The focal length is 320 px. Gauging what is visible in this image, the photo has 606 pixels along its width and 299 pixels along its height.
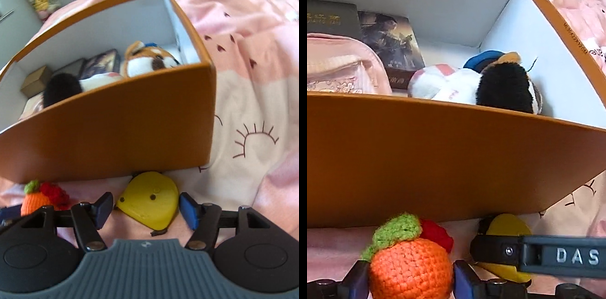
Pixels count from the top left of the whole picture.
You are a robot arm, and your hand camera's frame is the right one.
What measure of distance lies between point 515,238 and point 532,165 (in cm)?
4.3

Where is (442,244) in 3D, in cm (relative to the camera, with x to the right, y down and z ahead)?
(-0.6, 4.7, 15.5)

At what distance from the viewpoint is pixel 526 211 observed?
26.4 cm

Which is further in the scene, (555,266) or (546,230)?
(546,230)

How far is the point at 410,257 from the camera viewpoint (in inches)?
5.04

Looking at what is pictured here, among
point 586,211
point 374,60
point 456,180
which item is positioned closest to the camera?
point 456,180

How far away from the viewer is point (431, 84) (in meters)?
0.21

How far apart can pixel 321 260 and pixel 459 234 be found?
0.10m

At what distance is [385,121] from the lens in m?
0.11

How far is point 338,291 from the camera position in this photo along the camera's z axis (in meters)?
0.10

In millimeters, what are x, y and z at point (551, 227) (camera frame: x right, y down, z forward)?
(89, 69, 281)

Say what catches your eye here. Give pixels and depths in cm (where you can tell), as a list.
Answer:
- orange crocheted fruit (411, 277): 12.2 cm
- grey book (319, 20): 23.7 cm
- orange box (344, 167): 12.9 cm
- picture box (392, 41): 27.8 cm
- pink mini backpack (323, 70): 17.2 cm
- yellow case (506, 231)

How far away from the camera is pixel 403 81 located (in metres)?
0.27

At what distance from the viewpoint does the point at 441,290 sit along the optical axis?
12.6 cm

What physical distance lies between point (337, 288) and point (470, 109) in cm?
8.1

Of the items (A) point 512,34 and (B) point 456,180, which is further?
(A) point 512,34

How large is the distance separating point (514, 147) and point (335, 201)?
9.3 centimetres

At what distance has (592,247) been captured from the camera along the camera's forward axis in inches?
5.52
